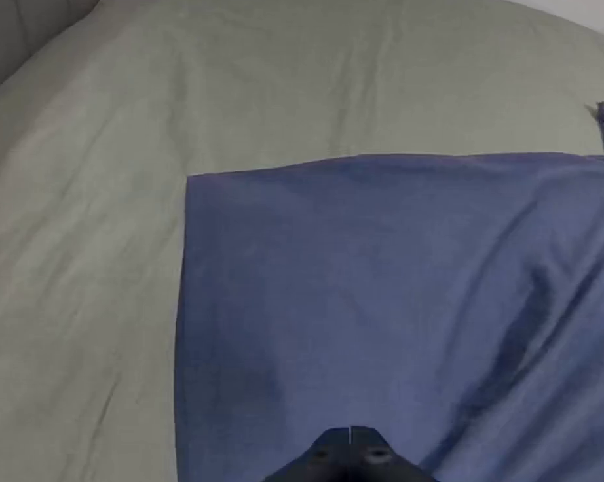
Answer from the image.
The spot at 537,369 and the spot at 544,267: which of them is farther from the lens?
the spot at 544,267
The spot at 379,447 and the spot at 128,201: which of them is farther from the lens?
the spot at 128,201
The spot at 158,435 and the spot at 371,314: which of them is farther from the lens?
the spot at 371,314
